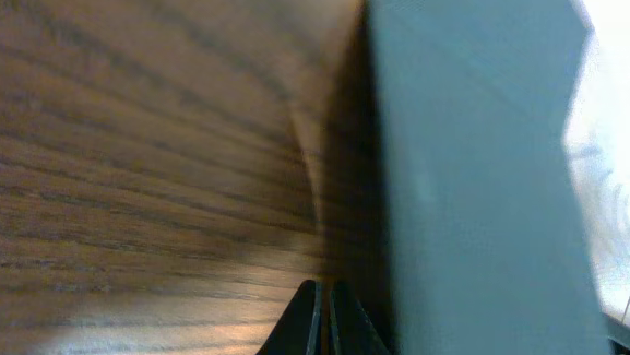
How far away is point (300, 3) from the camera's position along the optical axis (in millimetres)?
97

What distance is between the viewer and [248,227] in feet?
0.338

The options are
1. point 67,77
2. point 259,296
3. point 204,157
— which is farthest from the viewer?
point 259,296

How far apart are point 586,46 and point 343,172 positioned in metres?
0.245

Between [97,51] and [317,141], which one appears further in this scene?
[317,141]

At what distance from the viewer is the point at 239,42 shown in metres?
0.089

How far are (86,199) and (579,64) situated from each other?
0.306 metres

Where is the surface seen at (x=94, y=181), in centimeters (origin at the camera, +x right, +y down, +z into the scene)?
(-4.7, 0.1, 7.6)

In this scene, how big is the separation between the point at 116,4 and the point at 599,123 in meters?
0.379

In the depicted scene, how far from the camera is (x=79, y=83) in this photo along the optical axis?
71mm

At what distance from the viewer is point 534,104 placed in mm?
209

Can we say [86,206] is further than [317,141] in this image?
No

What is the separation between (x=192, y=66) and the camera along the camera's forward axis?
83 mm

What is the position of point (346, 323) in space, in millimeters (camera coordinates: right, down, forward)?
(6, 28, 68)

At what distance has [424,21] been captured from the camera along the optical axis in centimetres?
13.2

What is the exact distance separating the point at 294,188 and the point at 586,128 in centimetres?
29.8

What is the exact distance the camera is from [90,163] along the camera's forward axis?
0.245 feet
